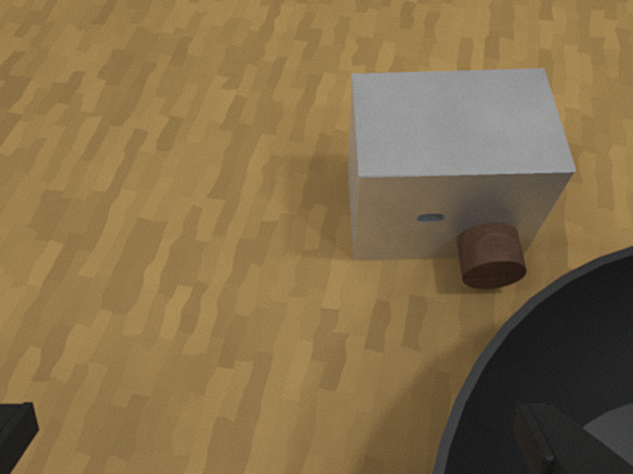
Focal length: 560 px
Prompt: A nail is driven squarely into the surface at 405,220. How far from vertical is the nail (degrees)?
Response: 90

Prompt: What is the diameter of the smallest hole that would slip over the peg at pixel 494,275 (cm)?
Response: 2.9

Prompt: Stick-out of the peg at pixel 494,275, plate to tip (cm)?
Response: 2.0

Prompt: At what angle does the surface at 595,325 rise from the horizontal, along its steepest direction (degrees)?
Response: 54

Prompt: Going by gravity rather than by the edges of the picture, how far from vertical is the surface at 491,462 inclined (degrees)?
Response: 43

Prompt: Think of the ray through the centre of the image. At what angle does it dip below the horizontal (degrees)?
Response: 59

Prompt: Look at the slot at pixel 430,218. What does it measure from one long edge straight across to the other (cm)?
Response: 0.7

